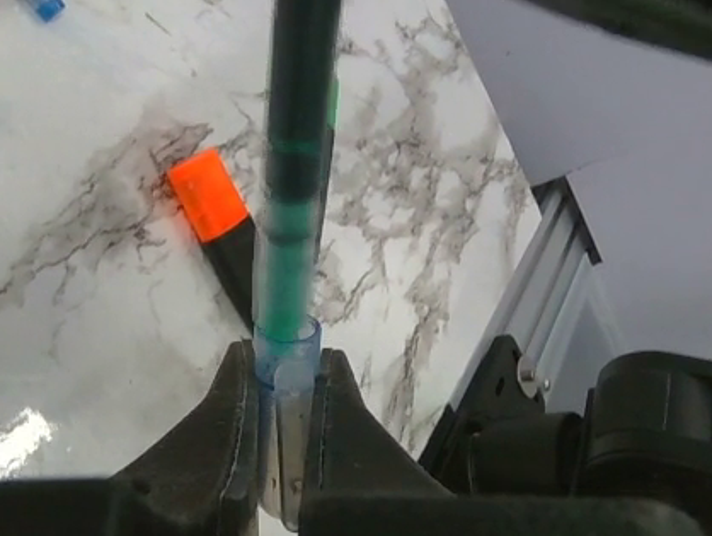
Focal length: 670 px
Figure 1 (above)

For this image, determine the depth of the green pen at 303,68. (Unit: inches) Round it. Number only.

4

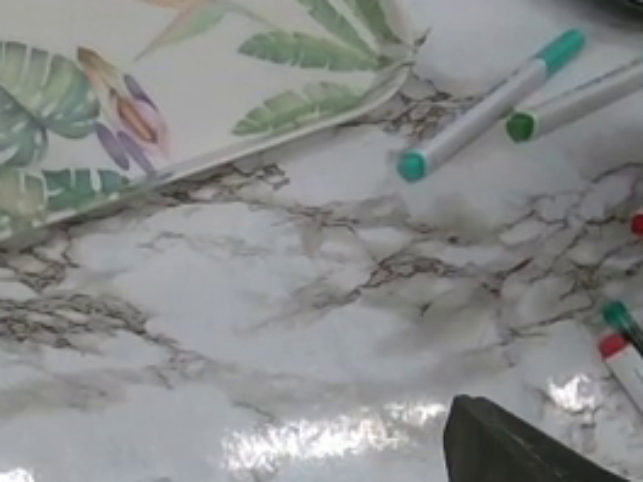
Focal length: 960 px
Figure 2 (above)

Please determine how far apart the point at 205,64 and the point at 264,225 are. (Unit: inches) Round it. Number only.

3

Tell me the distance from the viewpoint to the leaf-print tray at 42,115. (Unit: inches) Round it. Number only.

15

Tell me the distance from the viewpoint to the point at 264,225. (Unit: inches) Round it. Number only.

16

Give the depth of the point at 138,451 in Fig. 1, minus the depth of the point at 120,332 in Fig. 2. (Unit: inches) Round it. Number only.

-5

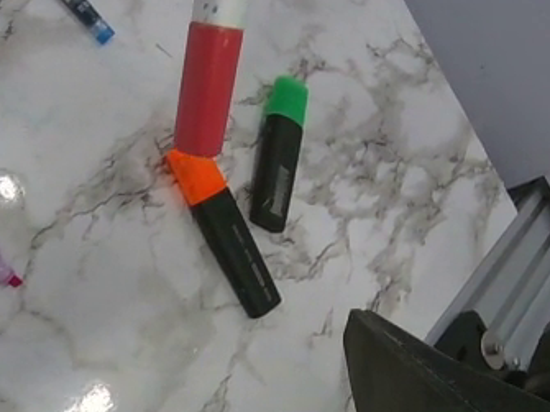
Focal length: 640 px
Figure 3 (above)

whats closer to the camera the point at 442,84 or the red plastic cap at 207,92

red plastic cap at 207,92

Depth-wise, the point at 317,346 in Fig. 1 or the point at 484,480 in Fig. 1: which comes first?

point at 317,346 in Fig. 1

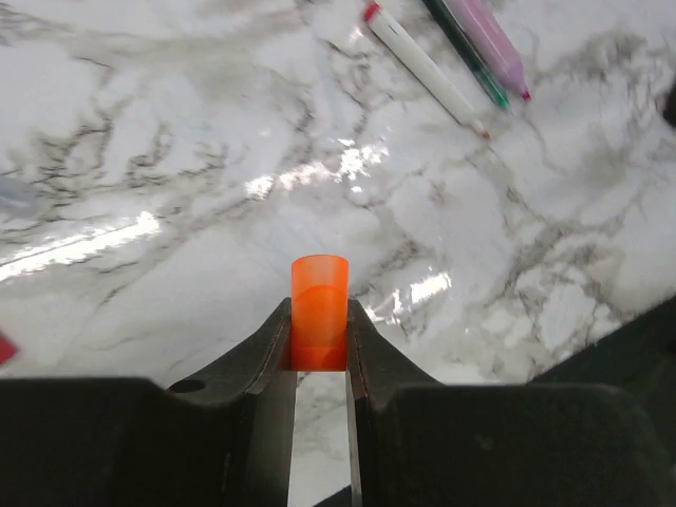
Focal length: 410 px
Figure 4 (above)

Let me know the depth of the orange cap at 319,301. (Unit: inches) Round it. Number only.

4

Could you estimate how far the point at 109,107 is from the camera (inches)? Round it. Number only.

8

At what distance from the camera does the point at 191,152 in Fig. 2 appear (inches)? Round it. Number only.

16

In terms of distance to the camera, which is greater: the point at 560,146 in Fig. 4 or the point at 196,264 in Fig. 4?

point at 560,146 in Fig. 4

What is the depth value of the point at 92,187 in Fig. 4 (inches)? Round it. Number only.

8

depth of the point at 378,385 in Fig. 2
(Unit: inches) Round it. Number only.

15

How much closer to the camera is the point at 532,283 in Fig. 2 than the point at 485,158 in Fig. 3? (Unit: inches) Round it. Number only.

7

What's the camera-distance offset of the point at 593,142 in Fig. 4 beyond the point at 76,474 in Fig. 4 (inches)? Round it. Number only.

11

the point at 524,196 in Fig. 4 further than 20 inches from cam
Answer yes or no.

No

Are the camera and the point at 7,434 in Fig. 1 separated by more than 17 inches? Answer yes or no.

No

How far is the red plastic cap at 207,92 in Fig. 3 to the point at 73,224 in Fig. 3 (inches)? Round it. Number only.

7

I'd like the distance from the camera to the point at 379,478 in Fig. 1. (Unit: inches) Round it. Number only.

3

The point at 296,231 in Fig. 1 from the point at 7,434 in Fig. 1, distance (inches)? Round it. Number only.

6

